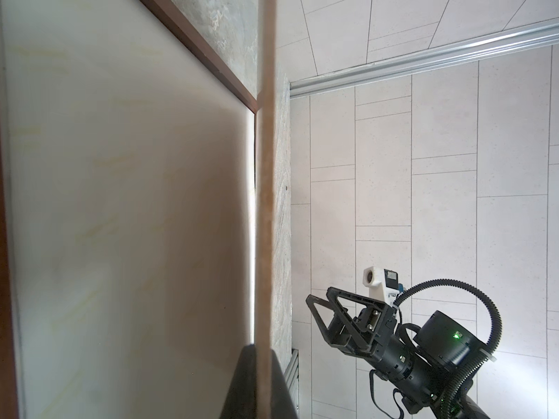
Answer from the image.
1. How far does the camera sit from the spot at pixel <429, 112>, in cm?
It's 64.4cm away.
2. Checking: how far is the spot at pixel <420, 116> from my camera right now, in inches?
It's 25.5in away.
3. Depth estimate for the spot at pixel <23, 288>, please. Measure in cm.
I'd estimate 9.5cm.
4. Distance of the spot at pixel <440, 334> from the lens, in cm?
It's roughly 37.1cm from the lens.
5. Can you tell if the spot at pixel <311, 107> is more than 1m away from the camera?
No.
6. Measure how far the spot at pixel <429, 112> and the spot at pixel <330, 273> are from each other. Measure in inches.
roughly 18.2in
